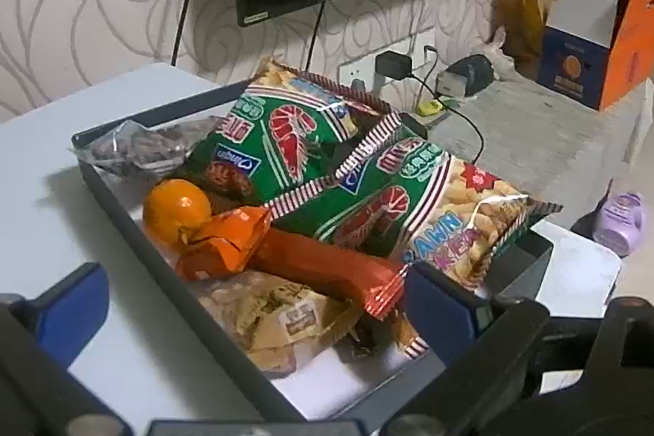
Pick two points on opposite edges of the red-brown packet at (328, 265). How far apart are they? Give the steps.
Physical span ≈ 2.4 cm
Opposite edges: (319, 291), (336, 247)
Span in the image = √((336 - 319)² + (291 - 247)²) = 47 px
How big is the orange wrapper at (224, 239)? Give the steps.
Physical span ≈ 4.9 cm
Opposite edges: (200, 279), (246, 206)
Span in the image = √((246 - 200)² + (279 - 206)²) = 86 px
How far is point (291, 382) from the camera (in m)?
0.254
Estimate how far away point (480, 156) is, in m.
1.082
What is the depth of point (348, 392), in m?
0.247
